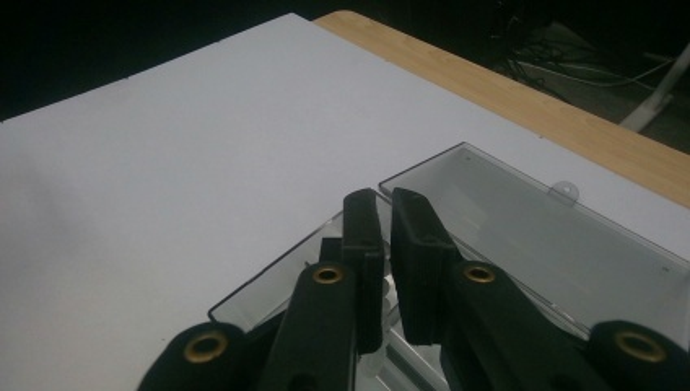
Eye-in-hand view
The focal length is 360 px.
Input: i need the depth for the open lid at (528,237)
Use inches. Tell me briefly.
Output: The open lid at (528,237) has a depth from the camera of 10.1 in.
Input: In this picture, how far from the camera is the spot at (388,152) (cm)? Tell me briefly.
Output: Along the camera's viewing axis, the spot at (388,152) is 32.5 cm out.
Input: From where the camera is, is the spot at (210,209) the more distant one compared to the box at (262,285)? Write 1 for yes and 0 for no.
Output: 1
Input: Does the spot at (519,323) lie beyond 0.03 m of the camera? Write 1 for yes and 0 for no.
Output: 1
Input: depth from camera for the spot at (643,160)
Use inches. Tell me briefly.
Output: Along the camera's viewing axis, the spot at (643,160) is 12.7 in out.
